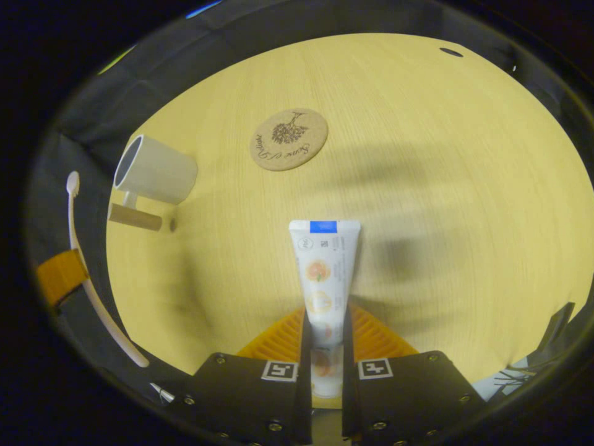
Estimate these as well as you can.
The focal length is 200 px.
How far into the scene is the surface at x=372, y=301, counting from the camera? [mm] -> 147 millimetres
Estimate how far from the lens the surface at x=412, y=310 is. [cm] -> 13.3 centimetres
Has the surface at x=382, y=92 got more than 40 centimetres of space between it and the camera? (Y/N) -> N
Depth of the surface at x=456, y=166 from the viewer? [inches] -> 5.5 inches
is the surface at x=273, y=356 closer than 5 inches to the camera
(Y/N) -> Y
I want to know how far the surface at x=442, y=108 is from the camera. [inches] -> 5.9 inches
